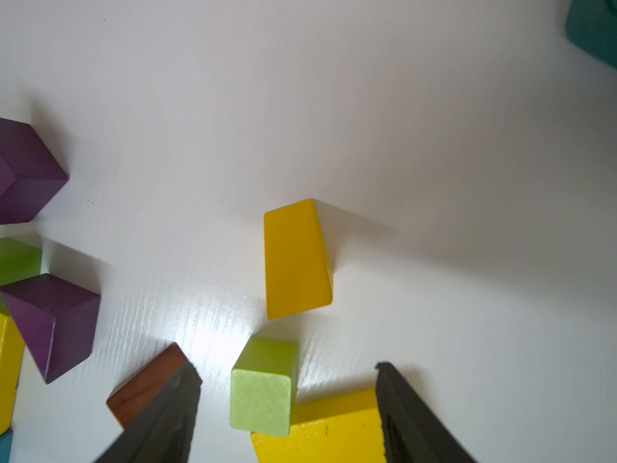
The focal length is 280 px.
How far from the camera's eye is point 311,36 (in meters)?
0.14

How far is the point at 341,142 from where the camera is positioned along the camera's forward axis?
5.81 inches

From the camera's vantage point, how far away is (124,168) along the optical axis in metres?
0.15

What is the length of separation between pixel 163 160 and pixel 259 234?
70 mm

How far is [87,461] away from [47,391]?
52 mm

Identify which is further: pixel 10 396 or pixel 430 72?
pixel 10 396

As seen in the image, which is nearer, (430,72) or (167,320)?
(430,72)

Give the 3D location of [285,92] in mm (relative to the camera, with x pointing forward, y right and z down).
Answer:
(146, -13, -69)

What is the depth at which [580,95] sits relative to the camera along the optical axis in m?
0.14

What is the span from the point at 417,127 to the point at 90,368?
0.24 m

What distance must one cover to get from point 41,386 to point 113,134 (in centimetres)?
16.9

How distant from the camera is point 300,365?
16.3 cm

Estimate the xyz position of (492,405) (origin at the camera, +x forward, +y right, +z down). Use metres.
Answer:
(0.161, 0.097, 0.086)

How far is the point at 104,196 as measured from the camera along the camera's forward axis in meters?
0.16

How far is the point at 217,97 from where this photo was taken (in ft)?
0.48

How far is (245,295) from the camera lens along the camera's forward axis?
16.0 centimetres

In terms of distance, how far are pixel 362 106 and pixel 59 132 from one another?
0.589 ft

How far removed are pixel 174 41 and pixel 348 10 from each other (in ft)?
0.31

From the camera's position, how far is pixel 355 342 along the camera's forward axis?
161 mm

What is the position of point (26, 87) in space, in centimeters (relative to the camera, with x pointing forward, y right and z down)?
(15.1, -17.3, -8.2)
